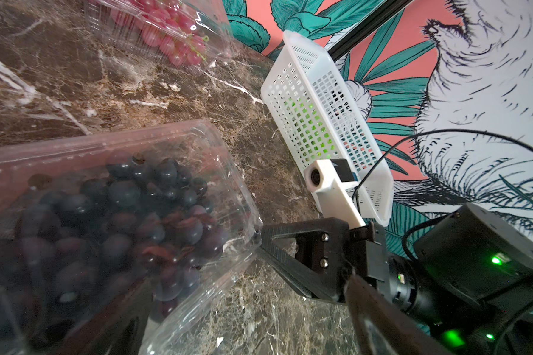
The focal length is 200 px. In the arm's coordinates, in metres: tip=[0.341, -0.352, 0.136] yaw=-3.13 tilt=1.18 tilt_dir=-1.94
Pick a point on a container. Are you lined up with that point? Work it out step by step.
Container: at (10, 250)
Spot straight below the gripper: (153, 296)
Error right in the picture: about -0.090 m
Error up in the picture: about 0.015 m
Picture right, in the arm's axes = (cos(yaw), sin(yaw)) = (cos(-3.13), sin(-3.13)) = (-1.000, -0.012)
Picture up, in the arm's axes = (-sin(yaw), cos(yaw)) = (0.012, -1.000)
Move = error right * picture right + error up * picture up = -0.090 * (-1.000, -0.012) + 0.015 * (0.012, -1.000) = (0.090, -0.014) m
Target = tip + move = (0.341, -0.352) + (0.090, -0.014) = (0.431, -0.366) m
Distance to move = sqrt(0.090^2 + (-0.014)^2) = 0.091 m
Lined up (within 0.02 m)? 0.091 >= 0.02, so no
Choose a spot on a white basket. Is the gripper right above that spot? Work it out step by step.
White basket: at (306, 96)
Spot straight below the gripper: (153, 296)
Error right in the picture: about 0.141 m
Error up in the picture: about 0.262 m
Picture right, in the arm's axes = (cos(yaw), sin(yaw)) = (cos(-3.13), sin(-3.13)) = (-1.000, -0.012)
Picture up, in the arm's axes = (-sin(yaw), cos(yaw)) = (0.012, -1.000)
Move = error right * picture right + error up * picture up = 0.141 * (-1.000, -0.012) + 0.262 * (0.012, -1.000) = (-0.138, -0.264) m
Target = tip + move = (0.341, -0.352) + (-0.138, -0.264) = (0.203, -0.616) m
Distance to move = sqrt((-0.138)^2 + (-0.264)^2) = 0.298 m
Lined up (within 0.02 m)? 0.298 >= 0.02, so no
